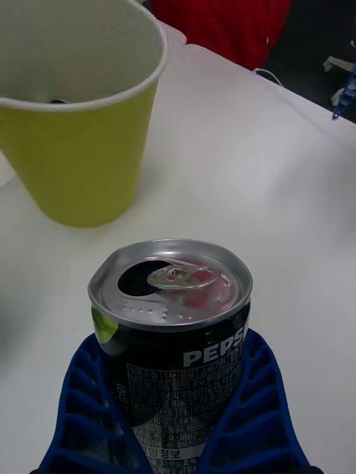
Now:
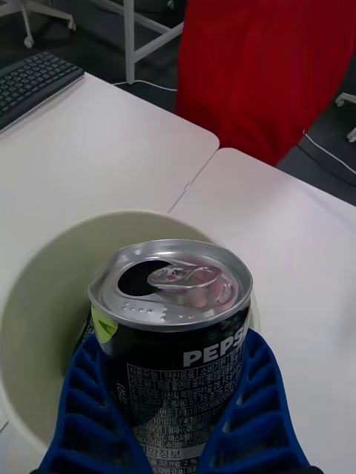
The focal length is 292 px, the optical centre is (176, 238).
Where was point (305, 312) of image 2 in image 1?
[249, 170]
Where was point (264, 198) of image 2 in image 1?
[223, 84]
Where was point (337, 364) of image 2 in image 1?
[271, 209]
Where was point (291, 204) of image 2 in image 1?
[248, 91]
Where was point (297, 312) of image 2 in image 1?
[241, 169]
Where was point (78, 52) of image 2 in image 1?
hidden
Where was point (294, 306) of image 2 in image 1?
[238, 165]
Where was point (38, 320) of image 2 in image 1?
out of view
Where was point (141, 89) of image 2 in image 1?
hidden
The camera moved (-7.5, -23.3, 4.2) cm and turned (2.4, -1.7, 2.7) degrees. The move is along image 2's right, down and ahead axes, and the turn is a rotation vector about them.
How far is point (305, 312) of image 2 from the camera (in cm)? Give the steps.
Same point in image 1: (249, 170)
Lens distortion: small
Without the rotation = (249, 170) rotated by (-2.4, 1.7, -2.7) degrees = (255, 179)
Disparity in y = 179 - 312 = -133 px
Pixels from centre = 179 - 238 = -59 px
Depth = (focal length * move down - pixels from centre * move ahead) / disparity = (292 * (-23.3) - (-59) * 4.2) / (-133) = (-6803.6 - (-247.8)) / (-133) = -6555.8 / (-133) = 49.3 cm
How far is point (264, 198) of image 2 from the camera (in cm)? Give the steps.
Same point in image 1: (223, 84)
Lens distortion: small
Without the rotation = (223, 84) rotated by (-2.4, 1.7, -2.7) degrees = (224, 96)
Disparity in y = 96 - 198 = -102 px
Pixels from centre = 96 - 238 = -142 px
Depth = (focal length * move down - pixels from centre * move ahead) / disparity = (292 * (-23.3) - (-142) * 4.2) / (-102) = (-6803.6 - (-596.4)) / (-102) = -6207.2 / (-102) = 60.9 cm
